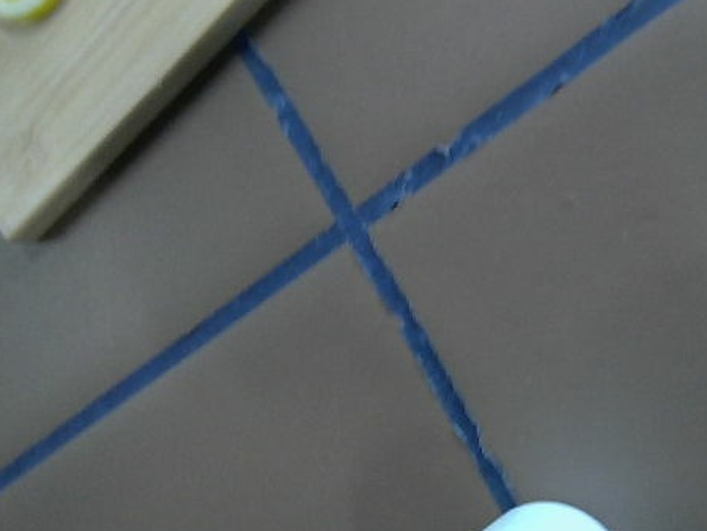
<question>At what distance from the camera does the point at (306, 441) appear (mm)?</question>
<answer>Approx. 319 millimeters.</answer>
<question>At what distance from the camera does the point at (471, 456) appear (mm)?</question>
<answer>Approx. 287 millimeters.</answer>
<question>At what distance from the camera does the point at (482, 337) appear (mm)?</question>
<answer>Approx. 283 millimeters.</answer>
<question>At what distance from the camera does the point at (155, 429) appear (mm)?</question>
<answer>Approx. 355 millimeters.</answer>
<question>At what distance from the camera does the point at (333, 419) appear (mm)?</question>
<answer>Approx. 313 millimeters.</answer>
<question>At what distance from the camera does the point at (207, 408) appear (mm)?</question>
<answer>Approx. 341 millimeters.</answer>
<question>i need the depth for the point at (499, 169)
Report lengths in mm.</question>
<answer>Approx. 277 millimeters.</answer>
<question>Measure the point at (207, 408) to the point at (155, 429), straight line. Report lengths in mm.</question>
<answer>Approx. 33 millimeters.</answer>
